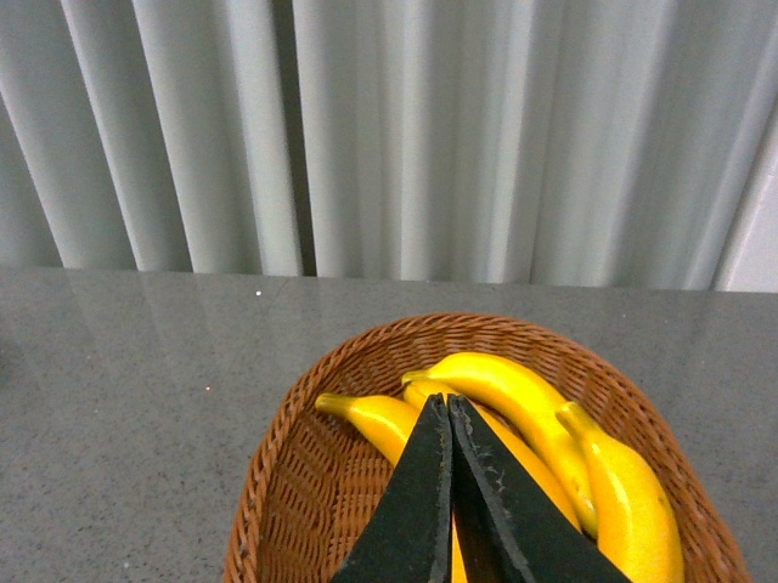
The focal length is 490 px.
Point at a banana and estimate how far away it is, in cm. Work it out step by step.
Position in the image: (638, 537)
Edge pixels: (595, 502), (657, 482)
Size in pixels = √((657 − 595)² + (502 − 482)²) = 65 px
Physical size ≈ 3.4 cm
Depth = focal length × physical size / size in pixels = 490 × 3.4 / 65 = 25.6 cm
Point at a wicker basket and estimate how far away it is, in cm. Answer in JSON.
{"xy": [317, 479], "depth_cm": 32.4}
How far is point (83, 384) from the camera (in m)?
0.448
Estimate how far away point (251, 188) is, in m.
0.632
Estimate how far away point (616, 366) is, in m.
0.466
